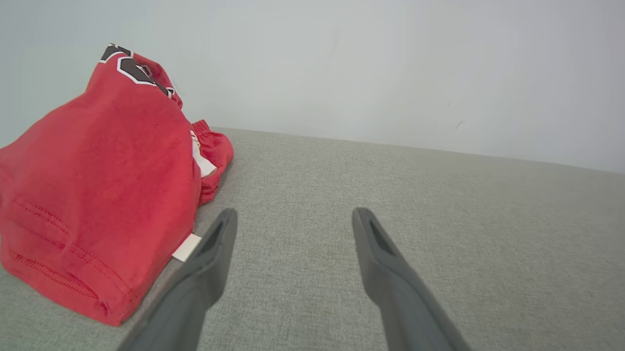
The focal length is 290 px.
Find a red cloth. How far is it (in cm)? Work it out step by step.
Position in the image: (92, 188)
Endpoints: (15, 275), (186, 119)
Span in pixels = sqrt((186 - 15)**2 + (275 - 119)**2) = 231 px
Actual span ~ 18.6 cm
Distance = focal length * actual span / span in pixels = 290 * 18.6 / 231 = 23.4 cm
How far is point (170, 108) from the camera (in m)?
0.265
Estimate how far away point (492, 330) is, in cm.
19.0
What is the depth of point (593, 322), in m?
0.196
